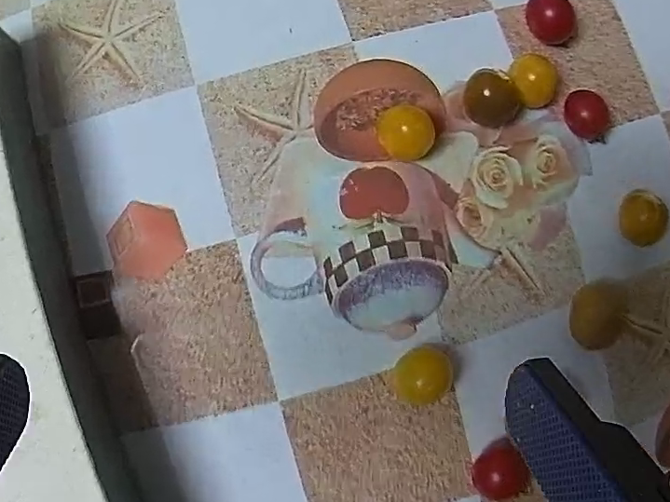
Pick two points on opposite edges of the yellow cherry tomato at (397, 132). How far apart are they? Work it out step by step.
Real size ≈ 2.2 cm
Endpoints: (376, 132), (435, 132)
Size in the image = 435 − 376 = 59 px
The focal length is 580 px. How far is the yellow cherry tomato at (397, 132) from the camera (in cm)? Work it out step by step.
Depth = focal length × real size ÷ size in the image = 580 × 2.2 ÷ 59 = 21.6 cm
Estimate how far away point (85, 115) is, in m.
0.231
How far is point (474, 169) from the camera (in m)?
0.217
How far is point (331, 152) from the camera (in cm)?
22.1
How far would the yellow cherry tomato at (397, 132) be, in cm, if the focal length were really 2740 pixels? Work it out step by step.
Depth = focal length × real size ÷ size in the image = 2740 × 2.2 ÷ 59 = 102.2 cm
